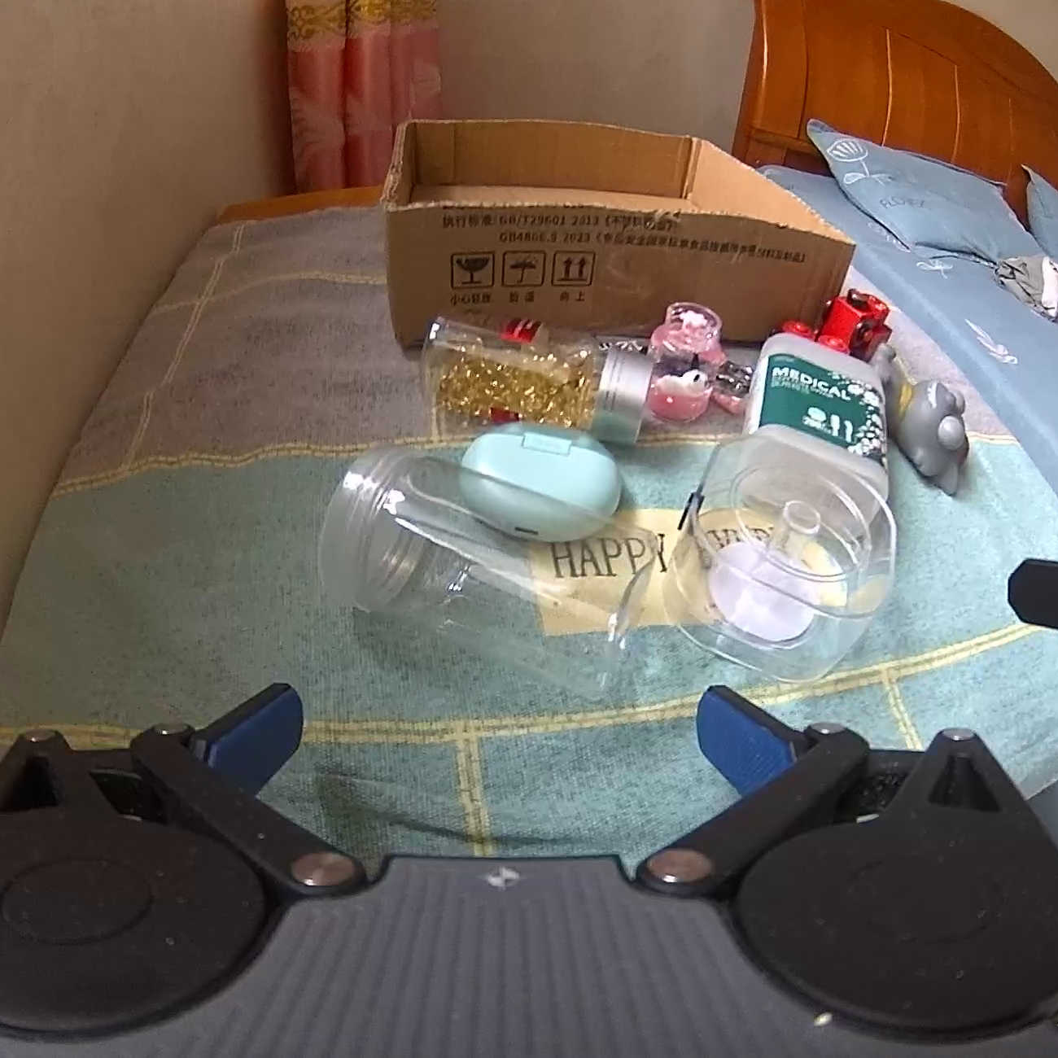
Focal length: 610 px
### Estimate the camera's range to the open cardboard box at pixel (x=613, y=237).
25.7 cm.

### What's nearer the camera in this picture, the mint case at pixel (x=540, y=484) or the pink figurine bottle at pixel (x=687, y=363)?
The mint case.

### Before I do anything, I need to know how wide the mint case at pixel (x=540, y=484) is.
5.9 cm.

